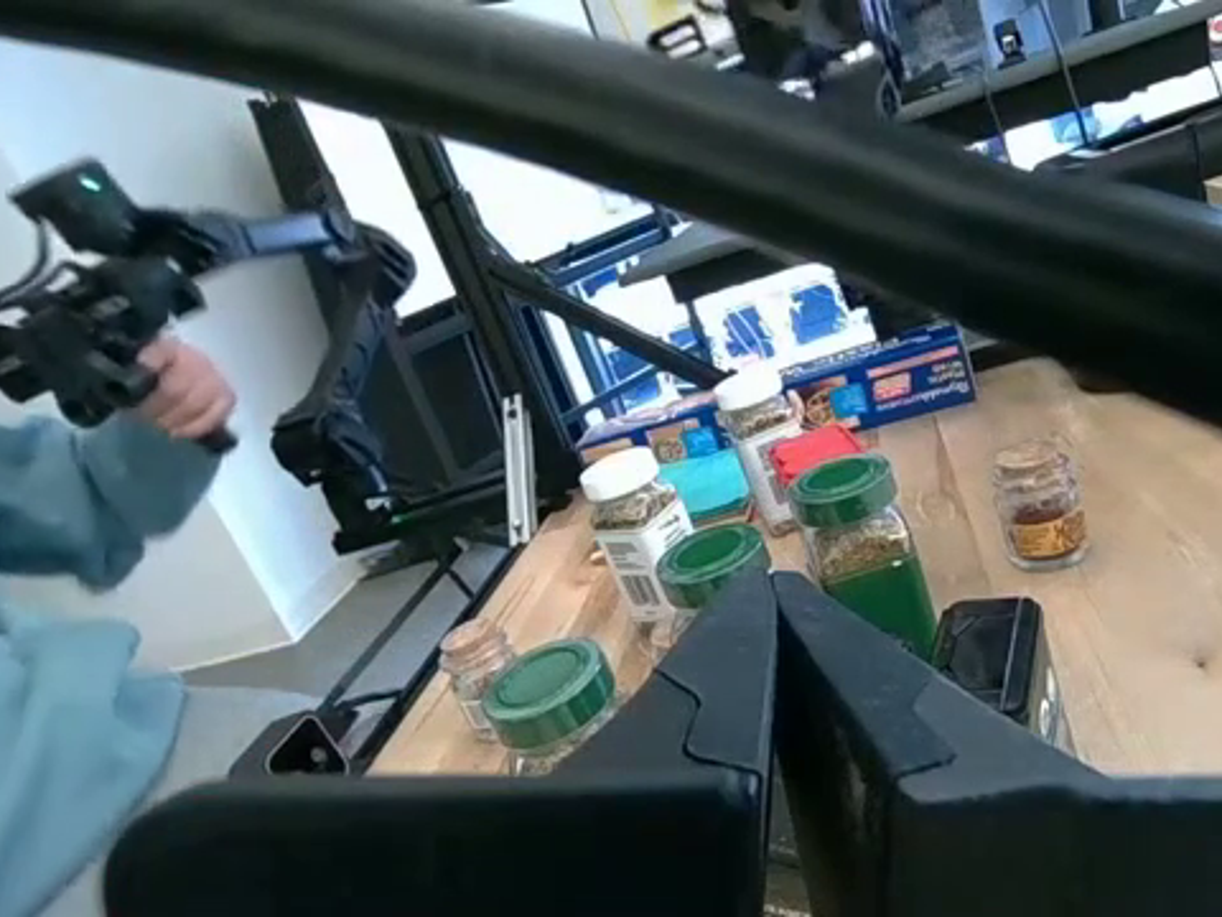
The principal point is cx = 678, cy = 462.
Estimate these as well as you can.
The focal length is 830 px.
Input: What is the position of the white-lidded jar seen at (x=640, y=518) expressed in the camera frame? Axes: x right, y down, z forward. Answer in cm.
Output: [-3.2, 3.3, 50.1]
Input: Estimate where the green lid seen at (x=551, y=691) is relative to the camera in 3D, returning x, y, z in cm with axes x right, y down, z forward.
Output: [-4.8, 7.7, 27.9]
